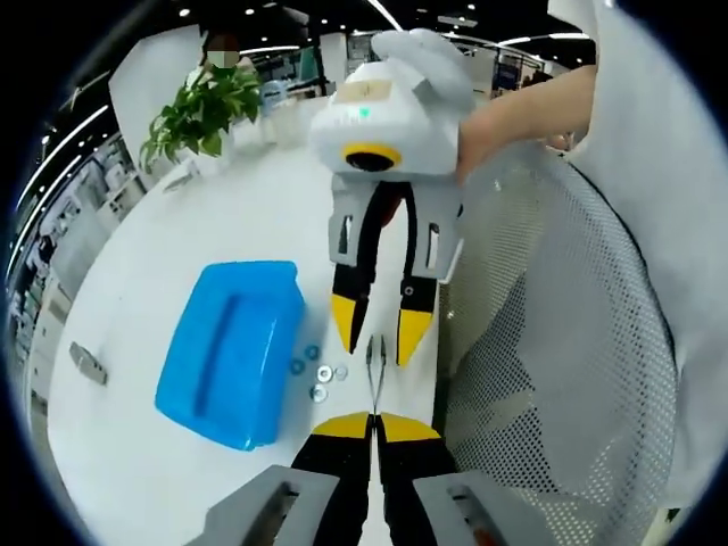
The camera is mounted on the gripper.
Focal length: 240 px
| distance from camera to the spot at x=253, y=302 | 25.1 centimeters |
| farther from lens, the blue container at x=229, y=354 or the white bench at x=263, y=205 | the white bench |
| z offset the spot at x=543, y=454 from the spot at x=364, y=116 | 3.4 centimeters |
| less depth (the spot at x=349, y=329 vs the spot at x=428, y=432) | the spot at x=428, y=432 |
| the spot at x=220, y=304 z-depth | 23.9 centimeters |
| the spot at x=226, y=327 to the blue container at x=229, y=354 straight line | 3.5 centimeters |
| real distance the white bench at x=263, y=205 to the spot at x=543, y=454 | 48.9 centimeters |
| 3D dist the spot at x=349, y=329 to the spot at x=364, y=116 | 13.6 centimeters |
